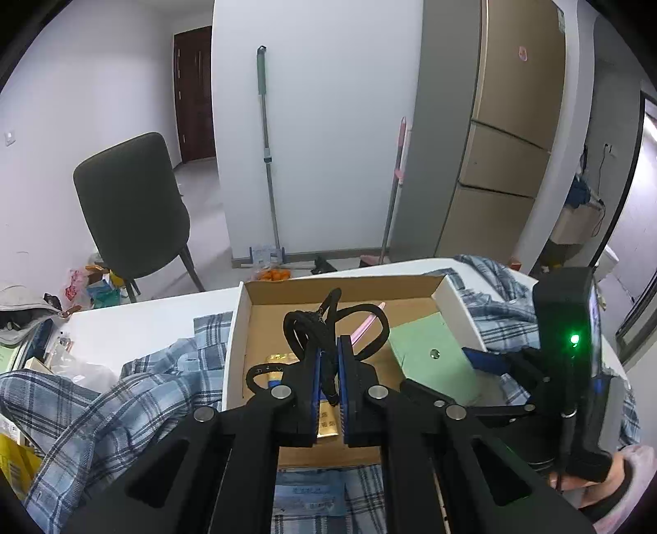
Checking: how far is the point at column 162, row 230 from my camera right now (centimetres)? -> 81.7 centimetres.
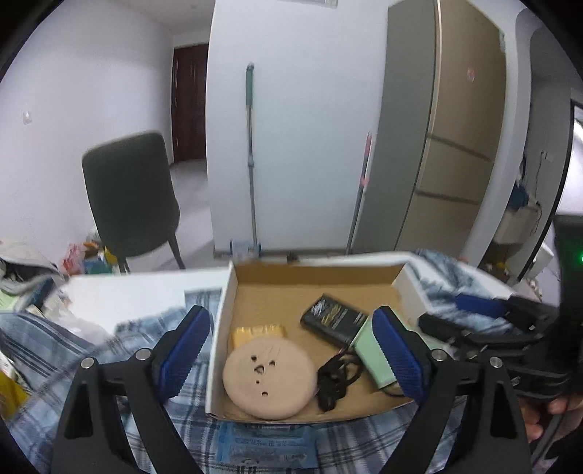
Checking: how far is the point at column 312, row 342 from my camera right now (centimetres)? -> 24.1 centimetres.
